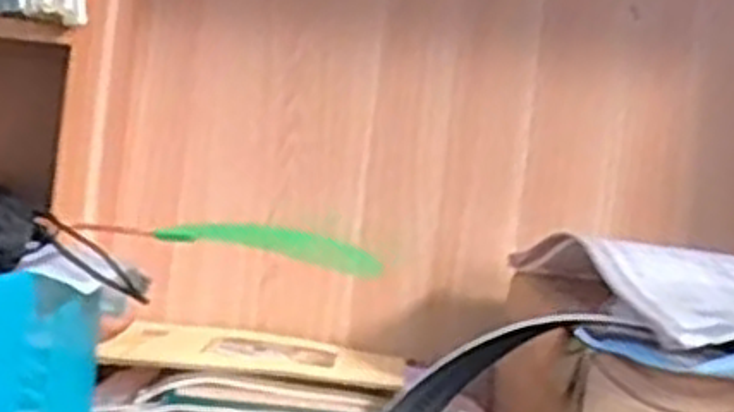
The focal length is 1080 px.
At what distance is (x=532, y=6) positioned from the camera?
1099 mm

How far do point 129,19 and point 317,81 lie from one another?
0.18 metres

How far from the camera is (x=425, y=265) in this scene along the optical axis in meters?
1.04

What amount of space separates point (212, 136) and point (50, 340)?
1.193 ft

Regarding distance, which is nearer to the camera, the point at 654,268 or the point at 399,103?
the point at 654,268

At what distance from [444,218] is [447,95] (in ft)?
0.40

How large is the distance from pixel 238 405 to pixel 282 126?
0.32 meters

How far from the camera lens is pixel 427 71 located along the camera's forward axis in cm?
105.4

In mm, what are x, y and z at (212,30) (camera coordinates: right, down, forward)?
(-145, -166, 1022)

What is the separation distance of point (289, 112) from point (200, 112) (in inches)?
3.32

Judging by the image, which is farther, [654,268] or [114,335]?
[114,335]

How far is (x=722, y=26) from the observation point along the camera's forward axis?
43.13 inches

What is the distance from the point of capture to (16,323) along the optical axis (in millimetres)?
638

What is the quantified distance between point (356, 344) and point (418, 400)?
285 millimetres

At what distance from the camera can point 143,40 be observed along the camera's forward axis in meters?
1.01

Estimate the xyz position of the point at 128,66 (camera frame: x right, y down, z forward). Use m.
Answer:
(-0.219, -0.129, 1.006)

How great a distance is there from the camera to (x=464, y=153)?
1062 millimetres

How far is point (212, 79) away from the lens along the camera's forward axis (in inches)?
40.71

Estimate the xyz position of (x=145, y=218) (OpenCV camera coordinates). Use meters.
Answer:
(-0.211, 0.011, 1.053)

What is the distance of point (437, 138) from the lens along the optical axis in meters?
1.05
